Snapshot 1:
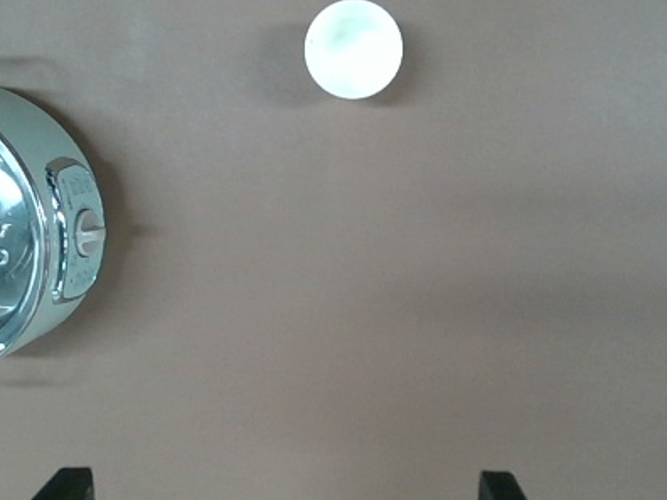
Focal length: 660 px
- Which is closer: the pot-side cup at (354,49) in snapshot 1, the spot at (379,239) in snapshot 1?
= pot-side cup at (354,49) in snapshot 1
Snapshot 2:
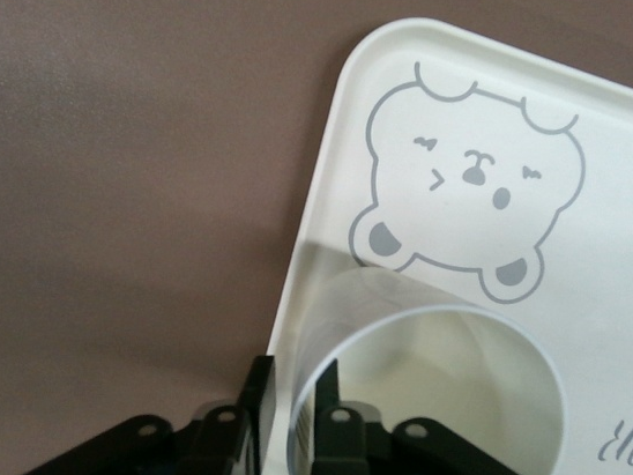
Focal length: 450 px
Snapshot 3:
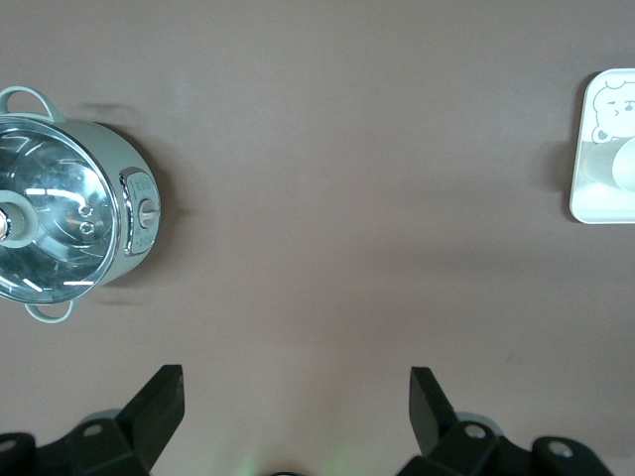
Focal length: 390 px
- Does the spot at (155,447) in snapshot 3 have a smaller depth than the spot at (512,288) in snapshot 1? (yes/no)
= yes
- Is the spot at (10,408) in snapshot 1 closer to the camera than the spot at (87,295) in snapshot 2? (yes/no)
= no
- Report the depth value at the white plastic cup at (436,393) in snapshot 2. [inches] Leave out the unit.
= 7.5
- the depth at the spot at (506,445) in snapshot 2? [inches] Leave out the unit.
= 5.9
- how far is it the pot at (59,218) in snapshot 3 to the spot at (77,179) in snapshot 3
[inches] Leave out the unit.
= 2.5
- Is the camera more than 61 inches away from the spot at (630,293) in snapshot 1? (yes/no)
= no
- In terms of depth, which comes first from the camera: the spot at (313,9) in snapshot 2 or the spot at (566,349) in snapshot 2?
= spot at (313,9) in snapshot 2
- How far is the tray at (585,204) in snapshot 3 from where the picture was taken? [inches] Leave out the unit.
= 22.9
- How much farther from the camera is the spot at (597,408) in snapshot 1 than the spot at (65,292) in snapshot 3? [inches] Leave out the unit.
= 5.4
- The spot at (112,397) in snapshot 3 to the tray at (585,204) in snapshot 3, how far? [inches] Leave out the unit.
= 34.0
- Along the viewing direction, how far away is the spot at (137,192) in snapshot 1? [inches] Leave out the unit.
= 24.7
